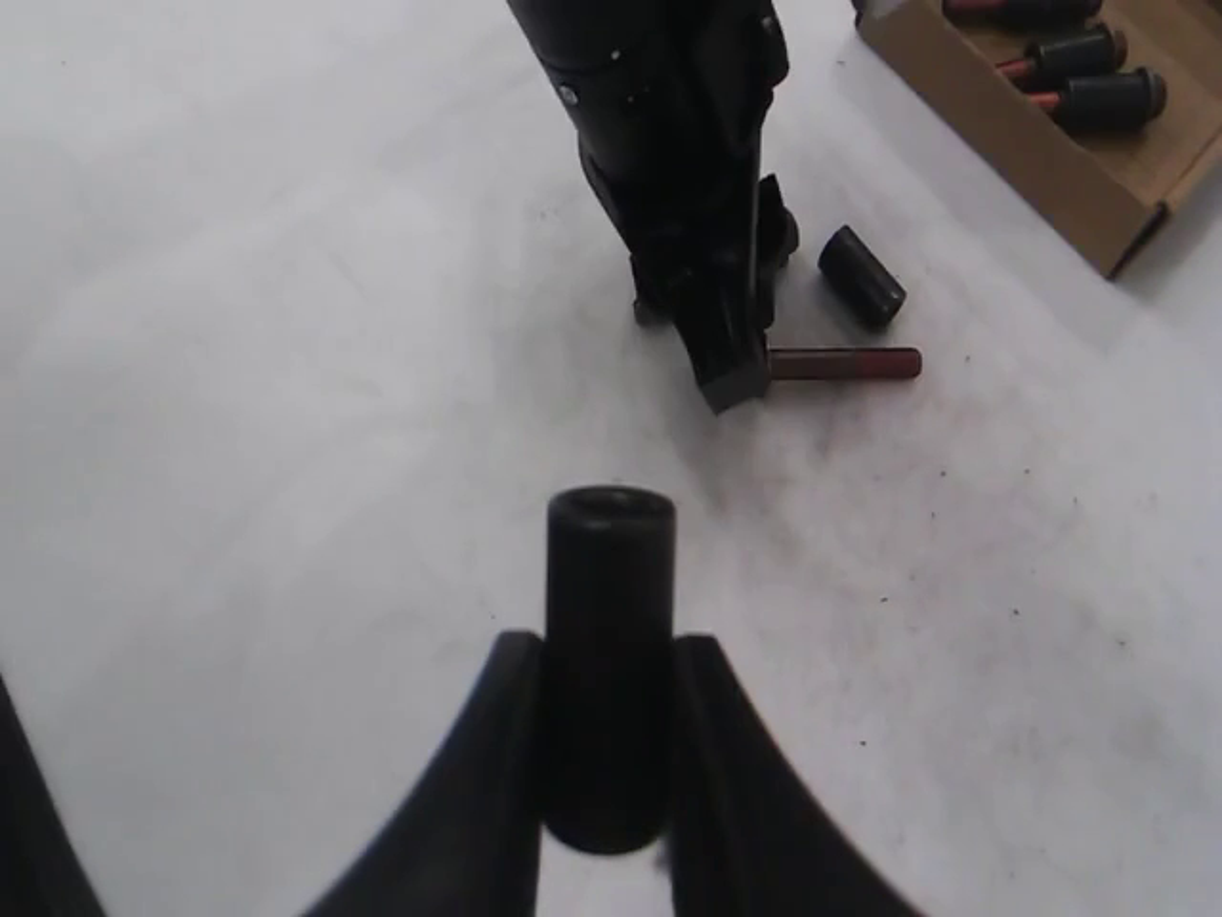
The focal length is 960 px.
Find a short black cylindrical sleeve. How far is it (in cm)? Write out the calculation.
Location: (611, 562)
Endpoints: (542, 667), (673, 673)
Size in the image = sqrt((673 - 542)^2 + (673 - 667)^2) = 131 px
True size: about 1.5 cm
Depth = focal length * true size / size in the image = 960 * 1.5 / 131 = 11.0 cm
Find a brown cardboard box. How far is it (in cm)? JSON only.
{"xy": [1022, 161], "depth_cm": 39.3}
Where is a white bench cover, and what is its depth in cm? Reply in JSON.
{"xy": [251, 383], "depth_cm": 35.3}
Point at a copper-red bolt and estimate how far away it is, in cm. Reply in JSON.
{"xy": [850, 362], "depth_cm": 35.5}
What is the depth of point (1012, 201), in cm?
39.4
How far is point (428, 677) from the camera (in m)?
0.311
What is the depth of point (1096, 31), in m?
0.414
